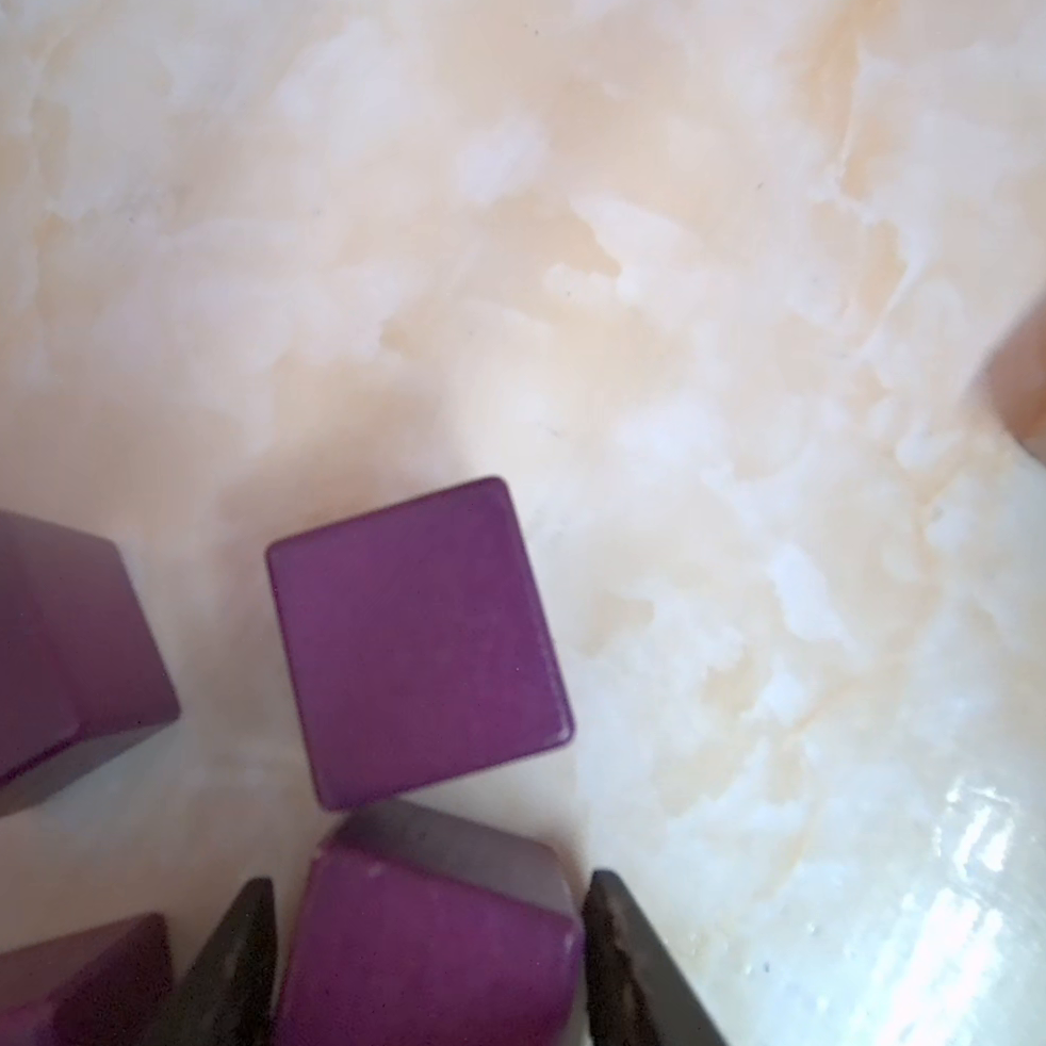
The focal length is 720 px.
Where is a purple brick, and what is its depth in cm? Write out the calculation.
Location: (429, 691)
Endpoints: (292, 680), (542, 606)
Size in the image = sqrt((542 - 292)**2 + (680 - 606)**2) = 261 px
Physical size ~ 2.9 cm
Depth = focal length * physical size / size in the image = 720 * 2.9 / 261 = 8.0 cm
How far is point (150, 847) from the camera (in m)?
0.11
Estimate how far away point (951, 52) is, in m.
0.12
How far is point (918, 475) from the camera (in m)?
0.10
